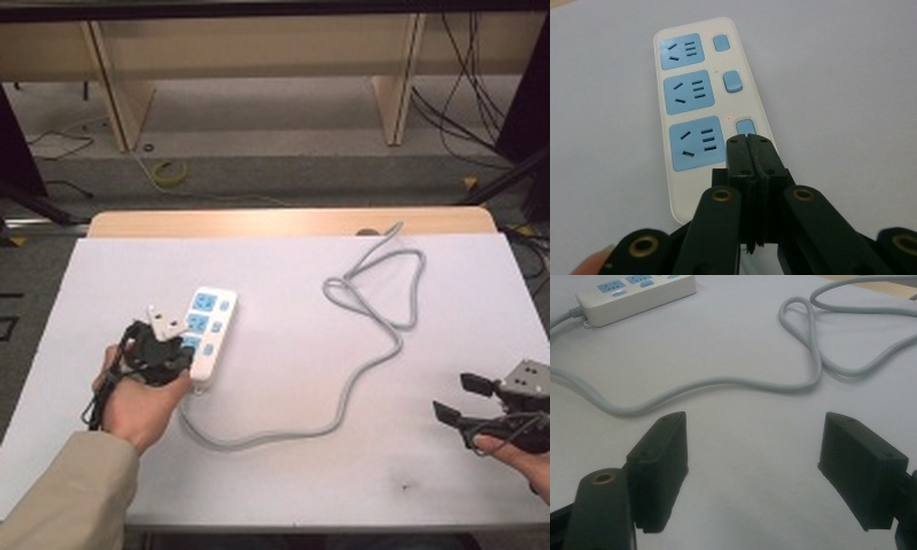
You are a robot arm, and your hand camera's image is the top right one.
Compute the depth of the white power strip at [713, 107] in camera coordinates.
0.173 metres

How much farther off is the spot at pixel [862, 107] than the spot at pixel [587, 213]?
0.027 metres

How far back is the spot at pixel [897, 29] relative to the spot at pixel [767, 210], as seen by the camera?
0.159 metres

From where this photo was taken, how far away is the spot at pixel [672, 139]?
0.164 metres

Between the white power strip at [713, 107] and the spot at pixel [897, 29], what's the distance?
0.199 metres

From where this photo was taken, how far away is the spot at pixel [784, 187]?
0.080 metres

